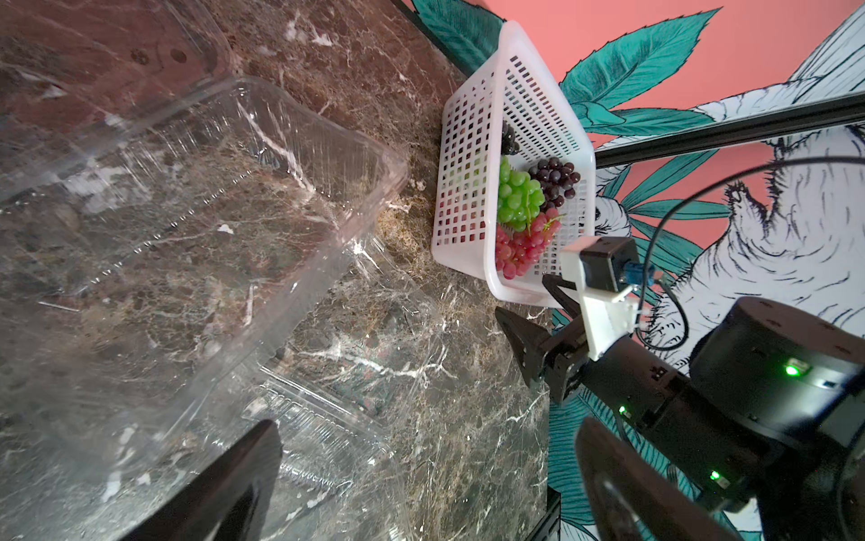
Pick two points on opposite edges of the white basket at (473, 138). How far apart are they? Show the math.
Real size ≈ 26.1 cm
Edges: (507, 301), (529, 40)
Apparent size = √((529 − 507)² + (301 − 40)²) = 262 px
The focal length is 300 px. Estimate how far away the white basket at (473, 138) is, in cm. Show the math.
Distance from the camera = focal length × real size ÷ apparent size = 300 × 26.1 ÷ 262 = 29.9 cm
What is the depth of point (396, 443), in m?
0.324
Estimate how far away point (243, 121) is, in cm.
21.7
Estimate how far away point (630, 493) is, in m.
0.071
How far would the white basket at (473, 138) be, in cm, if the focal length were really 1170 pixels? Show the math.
Distance from the camera = focal length × real size ÷ apparent size = 1170 × 26.1 ÷ 262 = 116.6 cm
